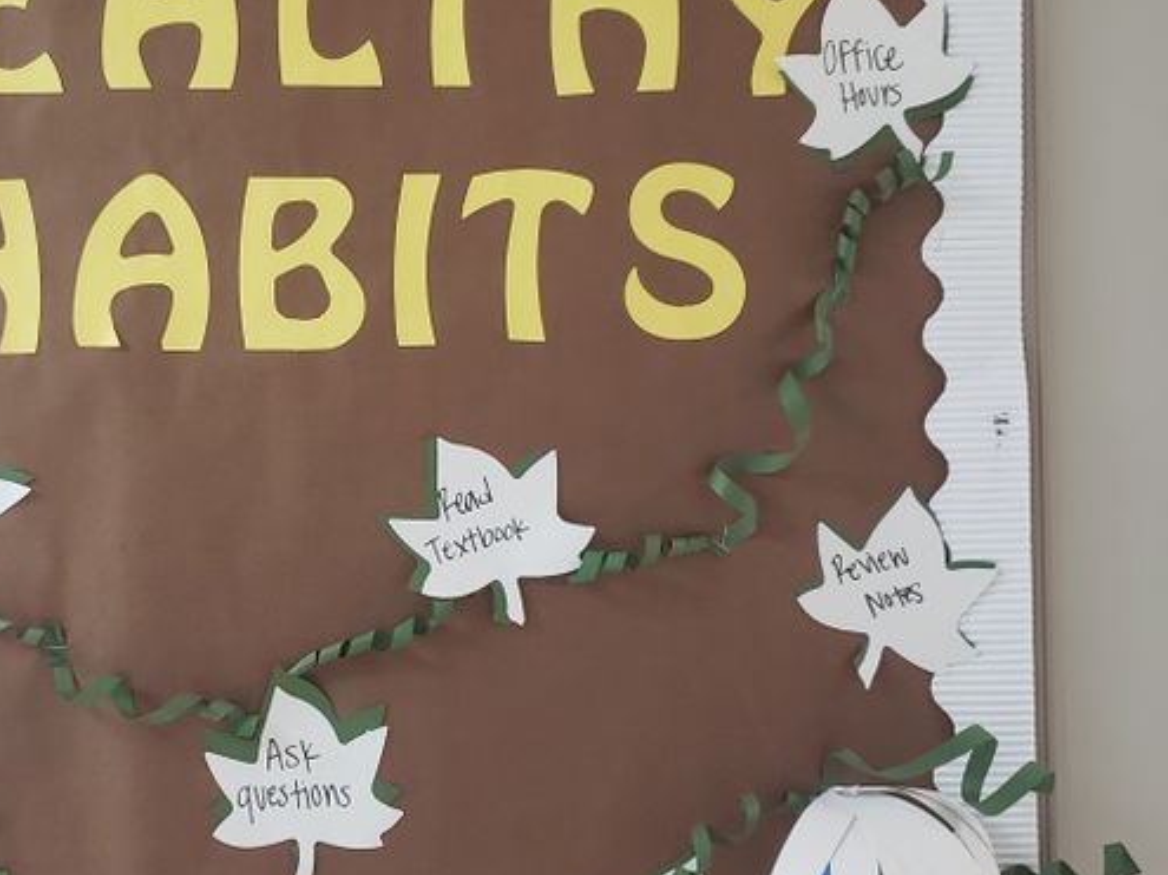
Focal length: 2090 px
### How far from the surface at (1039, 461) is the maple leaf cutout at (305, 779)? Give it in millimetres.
roughly 503 millimetres

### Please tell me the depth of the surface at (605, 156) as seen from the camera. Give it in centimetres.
Roughly 128.2 centimetres from the viewpoint.

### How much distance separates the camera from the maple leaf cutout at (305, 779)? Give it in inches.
49.9 inches, roughly.

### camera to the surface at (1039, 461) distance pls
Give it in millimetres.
Depth: 1316 millimetres.

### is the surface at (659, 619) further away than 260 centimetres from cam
No.

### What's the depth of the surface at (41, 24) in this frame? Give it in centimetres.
Maybe 126.8 centimetres.

